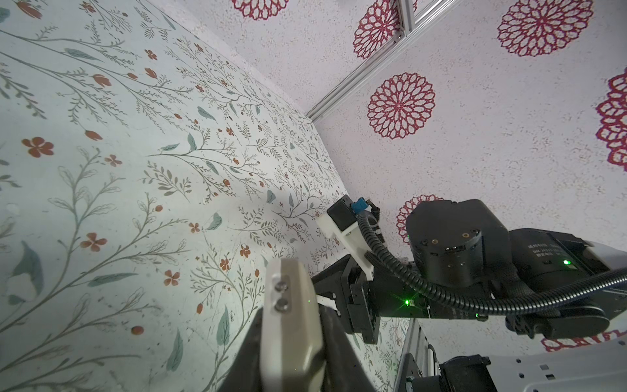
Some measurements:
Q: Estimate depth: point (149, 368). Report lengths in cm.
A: 15.5 centimetres
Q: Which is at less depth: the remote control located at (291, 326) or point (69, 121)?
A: the remote control located at (291, 326)
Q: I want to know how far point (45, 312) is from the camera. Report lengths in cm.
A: 13.1 centimetres
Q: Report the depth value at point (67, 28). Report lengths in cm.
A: 23.2 centimetres
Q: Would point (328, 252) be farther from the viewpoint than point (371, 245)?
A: yes
